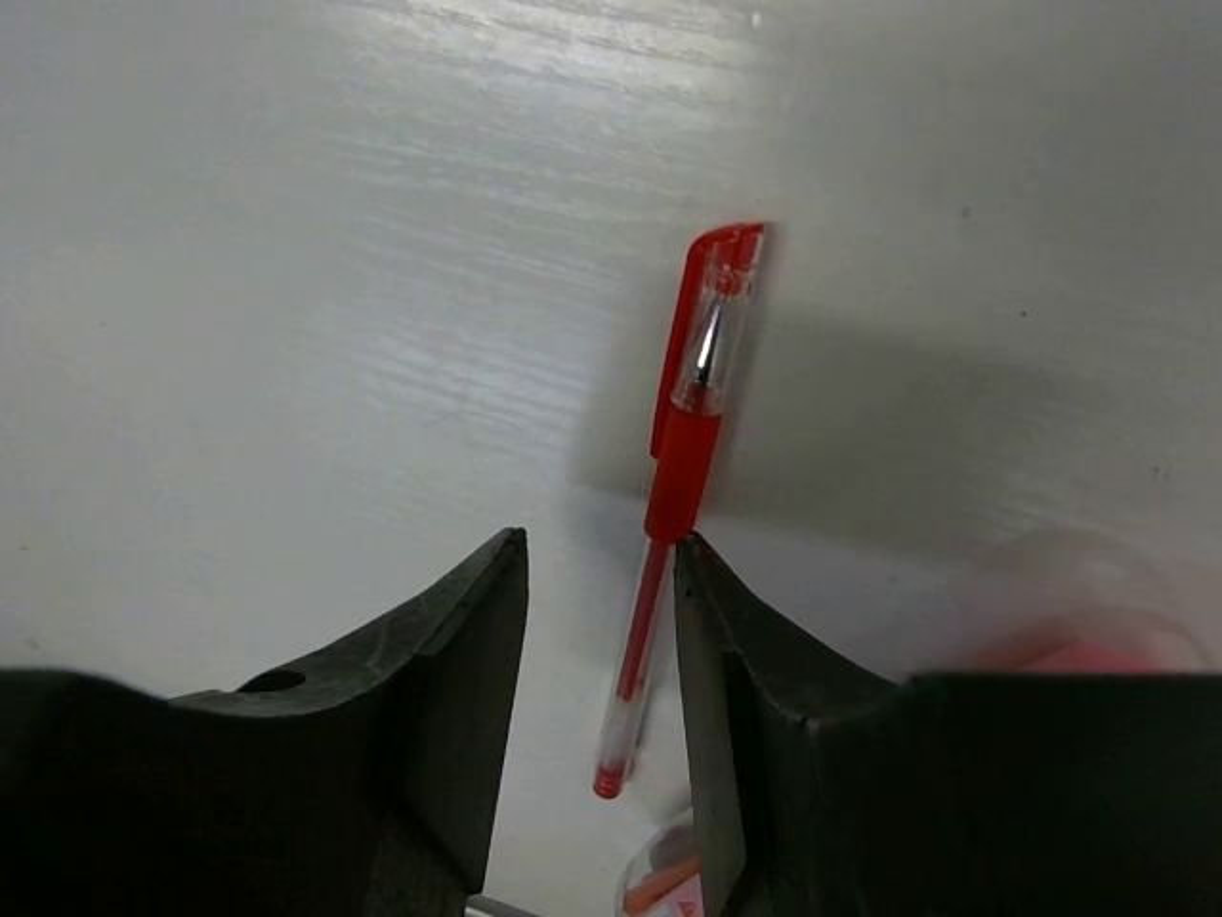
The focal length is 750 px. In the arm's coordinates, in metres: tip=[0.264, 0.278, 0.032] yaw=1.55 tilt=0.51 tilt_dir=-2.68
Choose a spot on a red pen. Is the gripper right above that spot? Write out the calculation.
Red pen: at (688, 430)
Where the gripper would land: (623, 505)
Error right in the image ~ 0.015 m
Error up in the image ~ 0.020 m
Image right, in the arm's axes = (cos(yaw), sin(yaw)) = (cos(1.55), sin(1.55)) = (0.021, 1.000)
Image up, in the arm's axes = (-sin(yaw), cos(yaw)) = (-1.000, 0.021)
Move = error right * image right + error up * image up = 0.015 * (0.021, 1.000) + 0.020 * (-1.000, 0.021) = (-0.020, 0.015) m
New position = tip + move = (0.264, 0.278) + (-0.020, 0.015) = (0.244, 0.293) m
Distance to move = sqrt((-0.020)**2 + 0.015**2) = 0.025 m
Lined up (within 0.02 m)? 0.025 >= 0.02, so no
